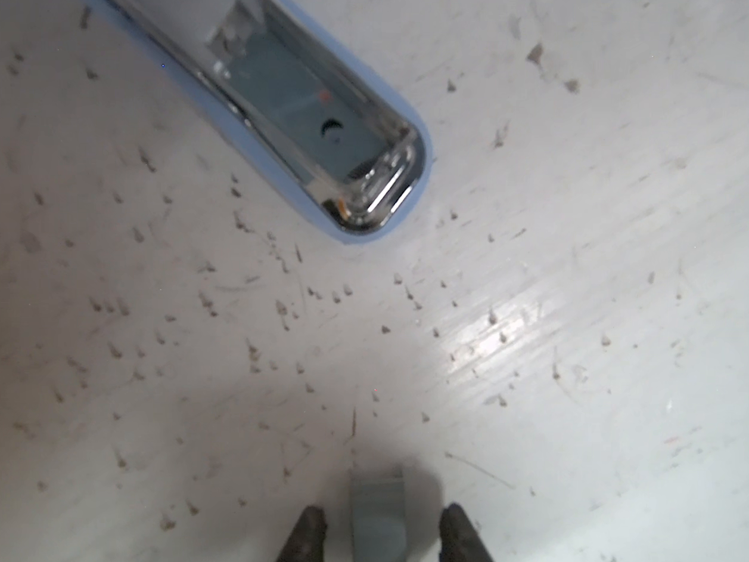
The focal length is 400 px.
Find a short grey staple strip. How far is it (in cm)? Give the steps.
Location: (379, 535)
Edges: (351, 531), (406, 528)
Size in pixels = sqrt((406 - 351)^2 + (531 - 528)^2) = 55 px
True size ≈ 1.3 cm
Depth = focal length * true size / size in pixels = 400 * 1.3 / 55 = 9.5 cm
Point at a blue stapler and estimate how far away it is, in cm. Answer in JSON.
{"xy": [305, 113], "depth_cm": 6.8}
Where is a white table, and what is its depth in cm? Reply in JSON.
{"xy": [677, 256], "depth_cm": 9.2}
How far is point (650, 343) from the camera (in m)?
0.096
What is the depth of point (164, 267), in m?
0.084
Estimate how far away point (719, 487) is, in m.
0.104
